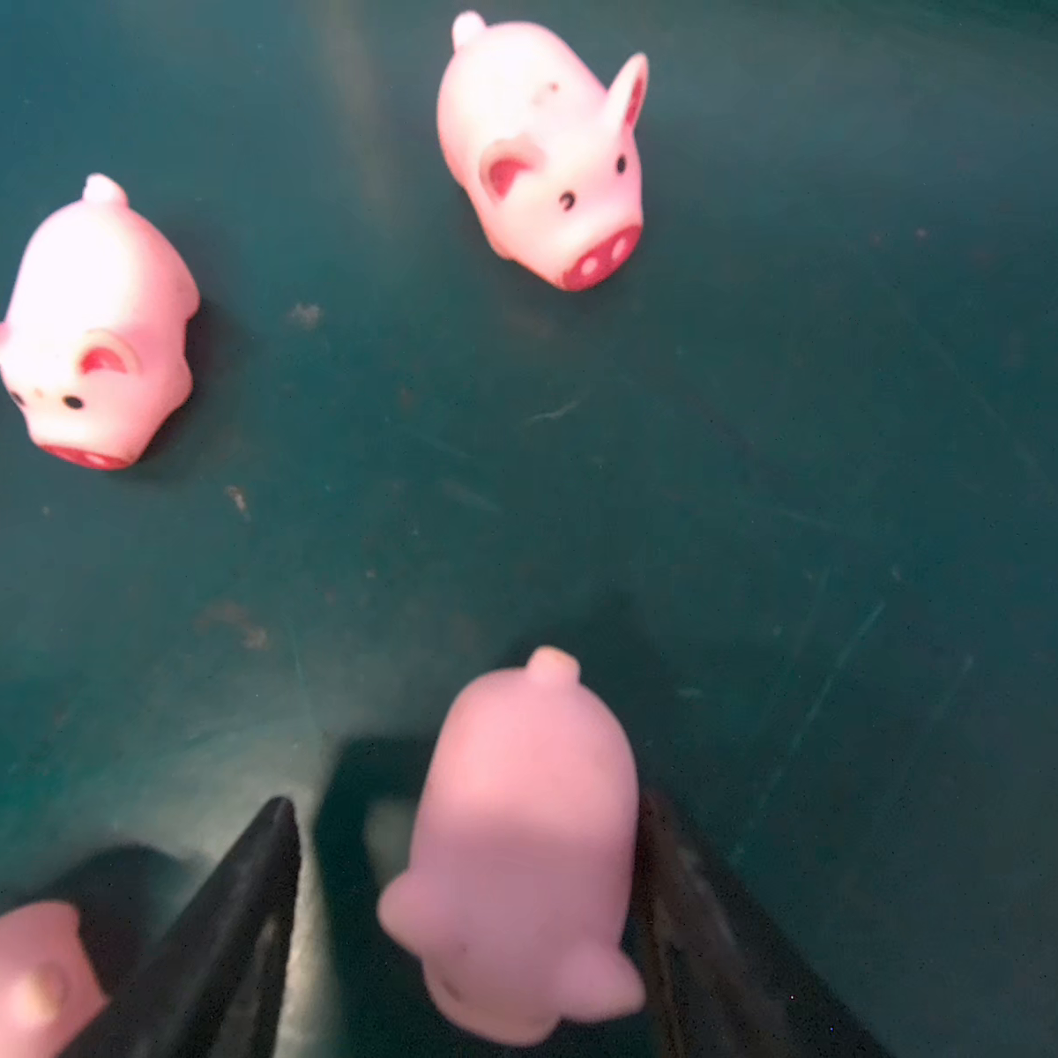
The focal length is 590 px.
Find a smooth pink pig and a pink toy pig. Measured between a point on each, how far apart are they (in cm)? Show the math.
Smooth pink pig: pixel (4, 997), depth ≈ 8.4 cm
Pink toy pig: pixel (504, 905), depth ≈ 7.6 cm
Gap across the image ≈ 7.3 cm
Depth gap = 8.4 - 7.6 = 0.8 cm
Straight-line distance = √(gap across the image² + depth gap²) = √(7.3² + 0.8²) = 7.3 cm
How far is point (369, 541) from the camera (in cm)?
11.8
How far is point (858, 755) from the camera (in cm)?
9.8
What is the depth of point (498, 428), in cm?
12.0
